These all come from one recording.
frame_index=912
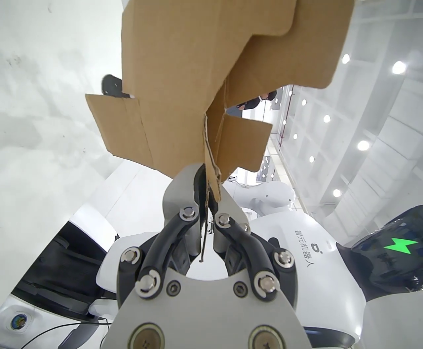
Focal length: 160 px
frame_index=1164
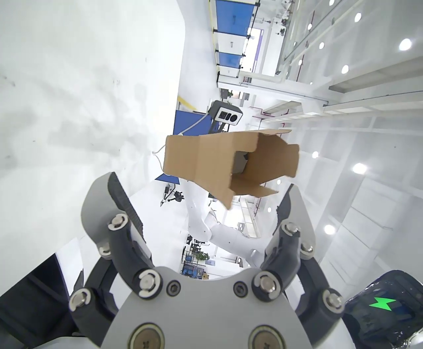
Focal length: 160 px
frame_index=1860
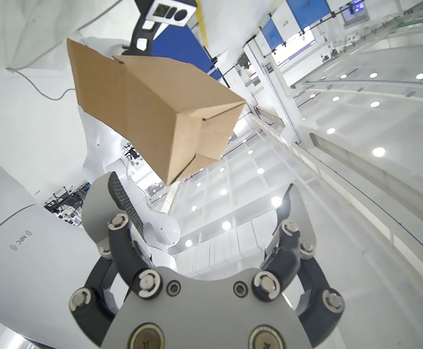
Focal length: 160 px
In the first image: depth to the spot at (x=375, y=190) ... 3.9m.
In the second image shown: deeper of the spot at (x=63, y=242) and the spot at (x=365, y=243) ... The spot at (x=365, y=243).
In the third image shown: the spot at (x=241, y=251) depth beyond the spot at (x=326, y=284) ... 4.9m.
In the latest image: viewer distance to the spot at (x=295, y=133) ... 6.4m.
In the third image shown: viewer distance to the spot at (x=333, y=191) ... 4.4m.
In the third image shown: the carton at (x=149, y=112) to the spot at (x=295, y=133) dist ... 7.5m.
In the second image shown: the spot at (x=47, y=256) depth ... 0.2m.
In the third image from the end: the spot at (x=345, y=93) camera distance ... 4.5m.
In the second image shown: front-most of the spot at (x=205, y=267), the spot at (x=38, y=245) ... The spot at (x=38, y=245).
